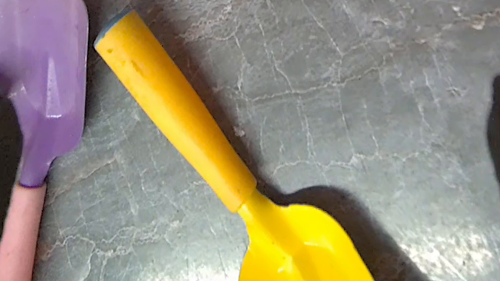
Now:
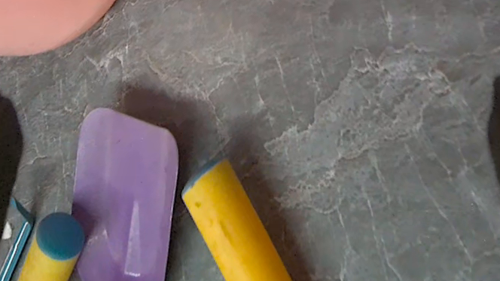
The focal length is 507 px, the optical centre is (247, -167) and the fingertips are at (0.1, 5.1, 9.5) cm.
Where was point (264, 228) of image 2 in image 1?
[172, 60]
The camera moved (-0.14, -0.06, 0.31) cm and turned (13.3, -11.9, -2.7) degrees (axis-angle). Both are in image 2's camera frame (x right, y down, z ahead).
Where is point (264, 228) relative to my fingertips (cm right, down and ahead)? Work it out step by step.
In image 1: (172, 60)
Lens distortion: small, but non-square pixels can throw off triangulation
Depth: about 24.4 cm
Right of the camera: about 0.9 cm
Down from the camera: about 17.8 cm
From the fingertips = (right, down, depth) - fingertips = (0.9, 17.8, 24.4) - (0.1, 5.1, 9.5) = (0.8, 12.7, 14.9) cm
Would the fingertips close on that exact spot? no
